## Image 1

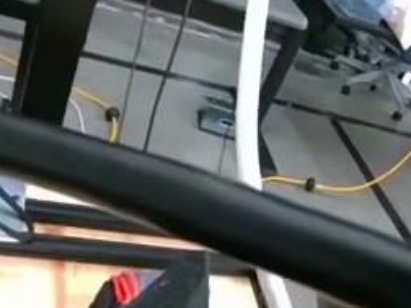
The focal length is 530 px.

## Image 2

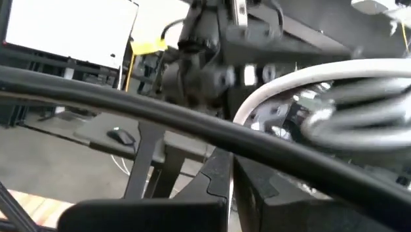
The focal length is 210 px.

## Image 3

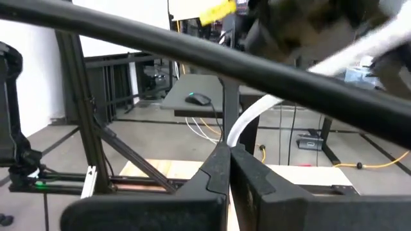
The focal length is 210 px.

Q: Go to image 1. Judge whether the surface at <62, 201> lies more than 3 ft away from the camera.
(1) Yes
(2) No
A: 2
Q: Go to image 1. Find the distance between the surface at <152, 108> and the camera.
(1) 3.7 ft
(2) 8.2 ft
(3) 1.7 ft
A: 2
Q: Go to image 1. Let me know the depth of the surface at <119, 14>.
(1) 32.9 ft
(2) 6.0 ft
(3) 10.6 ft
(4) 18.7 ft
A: 3
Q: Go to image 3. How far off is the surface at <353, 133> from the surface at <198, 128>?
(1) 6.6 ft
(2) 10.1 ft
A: 1
